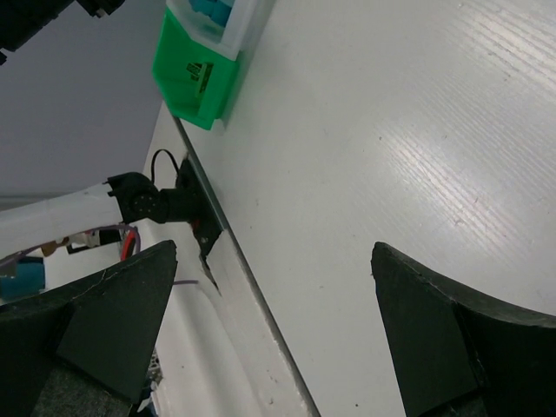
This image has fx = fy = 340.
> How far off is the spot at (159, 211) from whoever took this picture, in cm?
57.7 cm.
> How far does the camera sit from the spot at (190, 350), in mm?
710 mm.
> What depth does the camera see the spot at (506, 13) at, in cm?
24.1 cm.
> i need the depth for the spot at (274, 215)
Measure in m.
0.466 m.
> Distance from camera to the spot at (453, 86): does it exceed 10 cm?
Yes.
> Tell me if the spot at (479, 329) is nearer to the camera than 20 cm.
Yes.
